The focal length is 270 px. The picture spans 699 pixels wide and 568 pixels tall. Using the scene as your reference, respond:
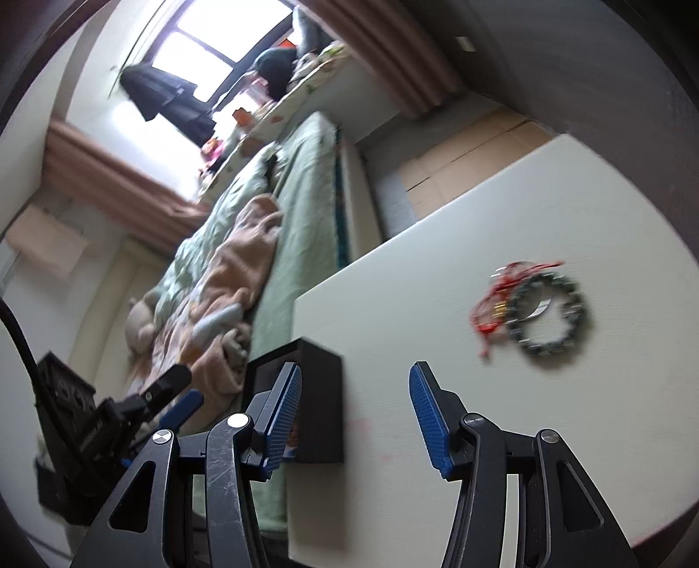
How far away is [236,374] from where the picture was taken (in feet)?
1.270

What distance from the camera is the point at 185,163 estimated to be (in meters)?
1.823

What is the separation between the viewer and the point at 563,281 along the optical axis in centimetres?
15.4

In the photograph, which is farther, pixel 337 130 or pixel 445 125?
pixel 337 130

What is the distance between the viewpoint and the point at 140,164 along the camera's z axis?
1415 mm

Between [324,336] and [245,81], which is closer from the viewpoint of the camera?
[324,336]

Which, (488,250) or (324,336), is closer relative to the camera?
(488,250)

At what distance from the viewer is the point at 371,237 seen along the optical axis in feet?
2.705

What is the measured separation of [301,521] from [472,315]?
263 millimetres

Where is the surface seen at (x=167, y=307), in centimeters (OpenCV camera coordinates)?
(-89.3, 3.0, 107.3)

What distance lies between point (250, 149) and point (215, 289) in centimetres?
140.4

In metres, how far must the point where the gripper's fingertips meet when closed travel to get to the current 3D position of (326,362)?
0.129

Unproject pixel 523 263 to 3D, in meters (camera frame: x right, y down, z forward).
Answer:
(0.138, -0.031, 0.187)

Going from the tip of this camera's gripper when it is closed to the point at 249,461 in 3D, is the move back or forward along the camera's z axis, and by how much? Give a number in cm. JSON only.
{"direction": "back", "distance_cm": 6.5}

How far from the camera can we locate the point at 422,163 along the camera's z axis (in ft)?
3.658

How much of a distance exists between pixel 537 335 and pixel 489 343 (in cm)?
3.8

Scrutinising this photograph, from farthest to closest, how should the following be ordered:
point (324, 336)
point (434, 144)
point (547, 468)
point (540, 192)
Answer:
point (434, 144)
point (324, 336)
point (540, 192)
point (547, 468)

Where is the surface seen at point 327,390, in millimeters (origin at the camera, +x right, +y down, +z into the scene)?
(-24, 83, 238)

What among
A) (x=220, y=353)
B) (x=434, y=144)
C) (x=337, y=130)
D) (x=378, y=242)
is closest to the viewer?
(x=220, y=353)

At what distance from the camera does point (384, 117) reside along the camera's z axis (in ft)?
4.537

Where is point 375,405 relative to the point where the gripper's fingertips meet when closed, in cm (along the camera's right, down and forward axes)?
(1.8, 5.6, 9.7)

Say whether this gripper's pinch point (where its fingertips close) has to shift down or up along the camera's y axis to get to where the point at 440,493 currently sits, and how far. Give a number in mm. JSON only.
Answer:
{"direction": "down", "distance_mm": 101}

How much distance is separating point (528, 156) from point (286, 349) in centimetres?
33.1

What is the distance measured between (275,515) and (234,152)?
1.911 m

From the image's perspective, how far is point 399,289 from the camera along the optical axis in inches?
10.65

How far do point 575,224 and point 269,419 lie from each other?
0.815 feet

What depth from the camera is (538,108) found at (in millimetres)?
624
